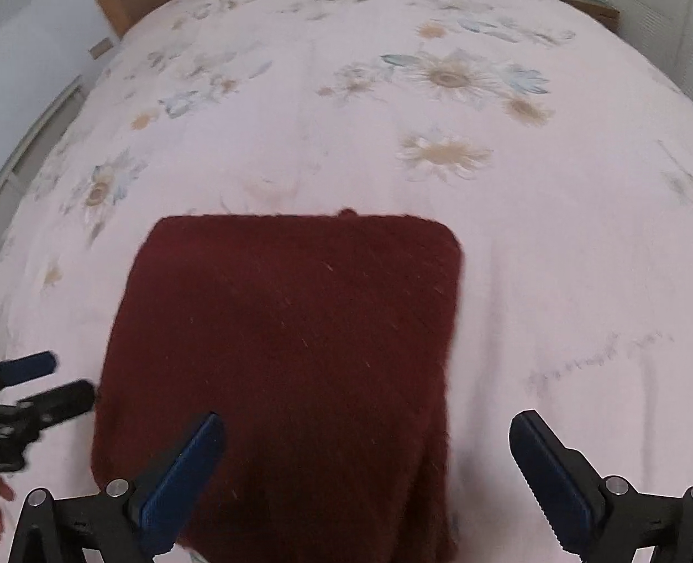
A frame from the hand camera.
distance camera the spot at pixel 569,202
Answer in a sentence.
Looking through the camera, the spot at pixel 569,202 is about 23.7 cm away.
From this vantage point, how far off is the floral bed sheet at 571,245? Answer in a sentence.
The floral bed sheet at 571,245 is at a depth of 22.0 cm.
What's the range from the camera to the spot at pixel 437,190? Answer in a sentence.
The image puts the spot at pixel 437,190 at a depth of 27.0 cm.
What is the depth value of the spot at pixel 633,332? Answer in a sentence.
The distance from the camera to the spot at pixel 633,332 is 17.9 cm.
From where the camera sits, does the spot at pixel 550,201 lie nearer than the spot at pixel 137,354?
no
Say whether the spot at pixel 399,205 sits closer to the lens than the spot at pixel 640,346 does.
no
